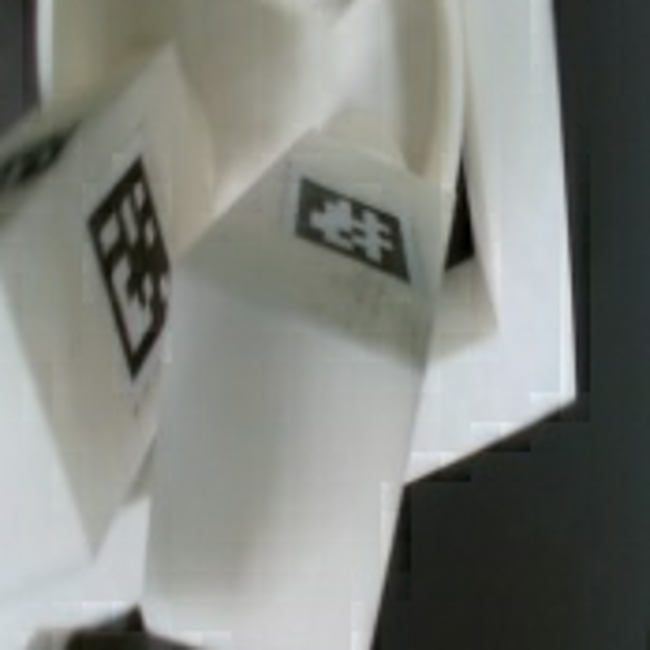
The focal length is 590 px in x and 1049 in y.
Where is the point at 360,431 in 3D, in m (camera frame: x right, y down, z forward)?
(0.005, 0.009, 0.084)

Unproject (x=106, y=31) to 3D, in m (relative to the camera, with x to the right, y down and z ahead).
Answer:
(-0.057, -0.043, 0.158)

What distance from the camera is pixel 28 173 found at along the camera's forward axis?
110 mm

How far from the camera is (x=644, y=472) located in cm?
20.9

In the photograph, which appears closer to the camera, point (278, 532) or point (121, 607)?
point (278, 532)

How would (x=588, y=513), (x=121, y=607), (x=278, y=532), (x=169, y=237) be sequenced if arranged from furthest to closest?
(x=588, y=513), (x=121, y=607), (x=169, y=237), (x=278, y=532)

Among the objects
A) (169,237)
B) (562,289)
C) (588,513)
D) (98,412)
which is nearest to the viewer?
(98,412)

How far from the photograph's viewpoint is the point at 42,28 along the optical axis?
0.143m

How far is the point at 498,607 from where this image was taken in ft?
0.736

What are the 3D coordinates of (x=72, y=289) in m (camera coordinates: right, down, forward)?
(-0.043, -0.003, 0.105)

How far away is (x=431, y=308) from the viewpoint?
0.310 ft

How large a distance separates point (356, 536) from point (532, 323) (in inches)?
3.59

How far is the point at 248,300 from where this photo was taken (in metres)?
0.080

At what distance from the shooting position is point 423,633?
0.227 meters

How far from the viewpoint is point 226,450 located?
8.4 centimetres

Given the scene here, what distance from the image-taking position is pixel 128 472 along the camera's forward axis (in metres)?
0.112

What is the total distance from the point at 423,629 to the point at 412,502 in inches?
1.38

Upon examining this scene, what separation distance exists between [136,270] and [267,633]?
0.053 m

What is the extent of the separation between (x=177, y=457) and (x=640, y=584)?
0.669 feet

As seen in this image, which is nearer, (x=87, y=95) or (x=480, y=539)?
(x=87, y=95)

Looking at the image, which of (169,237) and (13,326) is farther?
(169,237)
